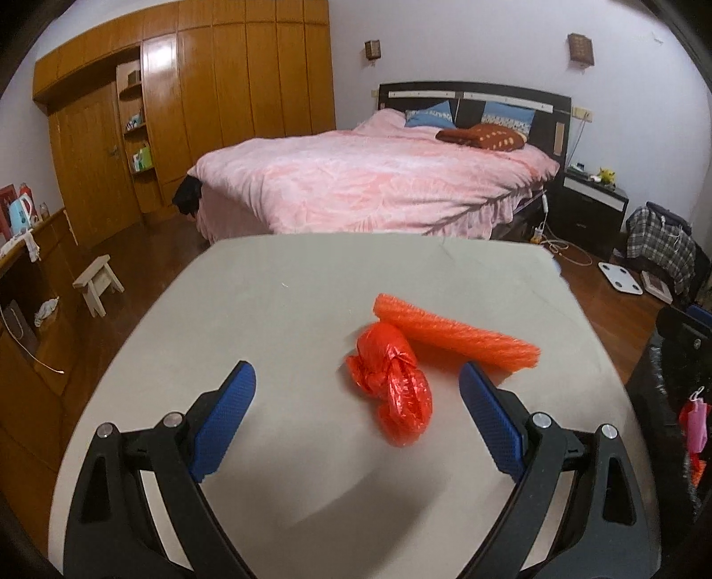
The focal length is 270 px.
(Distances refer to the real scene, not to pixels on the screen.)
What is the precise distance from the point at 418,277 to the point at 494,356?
0.166m

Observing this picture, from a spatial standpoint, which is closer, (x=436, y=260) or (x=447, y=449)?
(x=447, y=449)

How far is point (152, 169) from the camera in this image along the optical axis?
2.083 meters

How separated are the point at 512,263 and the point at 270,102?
3266 mm

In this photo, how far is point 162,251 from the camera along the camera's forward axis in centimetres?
171.6

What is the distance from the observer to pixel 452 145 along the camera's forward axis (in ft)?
4.241

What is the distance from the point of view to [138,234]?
84.40 inches

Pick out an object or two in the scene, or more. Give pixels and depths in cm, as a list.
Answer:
- orange bubble-wrap roll (453, 332): 18.1 cm
- crumpled red plastic bag (392, 382): 16.9 cm
- grey cloth-covered table (266, 311): 29.0 cm

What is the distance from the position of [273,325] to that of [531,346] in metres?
0.236

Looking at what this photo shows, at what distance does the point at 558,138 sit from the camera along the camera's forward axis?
1.359 metres

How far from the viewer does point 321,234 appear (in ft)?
1.416

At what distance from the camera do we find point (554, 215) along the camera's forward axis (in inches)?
57.38

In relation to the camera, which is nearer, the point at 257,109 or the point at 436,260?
the point at 436,260

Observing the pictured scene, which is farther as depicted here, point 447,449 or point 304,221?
point 304,221

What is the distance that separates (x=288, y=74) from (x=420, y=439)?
141.54 inches

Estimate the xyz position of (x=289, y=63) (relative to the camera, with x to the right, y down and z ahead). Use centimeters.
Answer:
(-81.1, -271.7, 231.5)

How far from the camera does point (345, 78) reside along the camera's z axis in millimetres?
2654

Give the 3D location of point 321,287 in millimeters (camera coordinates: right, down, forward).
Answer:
(-43, -6, 320)
